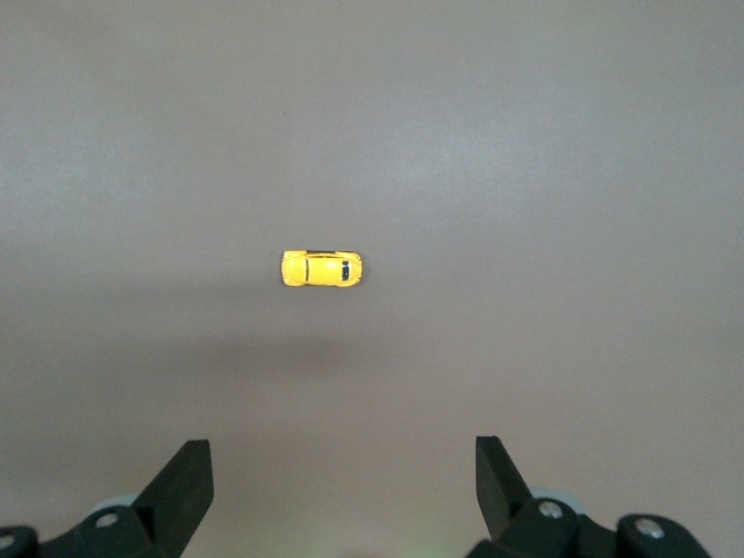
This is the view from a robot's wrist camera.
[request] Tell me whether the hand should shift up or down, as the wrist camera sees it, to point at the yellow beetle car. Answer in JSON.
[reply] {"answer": "up"}
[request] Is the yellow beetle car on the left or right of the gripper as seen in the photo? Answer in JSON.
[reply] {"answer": "left"}
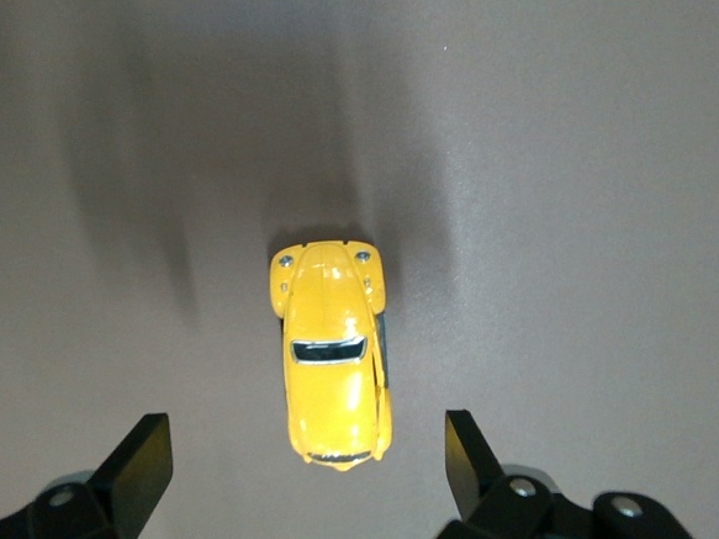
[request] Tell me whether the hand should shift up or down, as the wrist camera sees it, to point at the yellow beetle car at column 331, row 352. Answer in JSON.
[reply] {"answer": "up"}
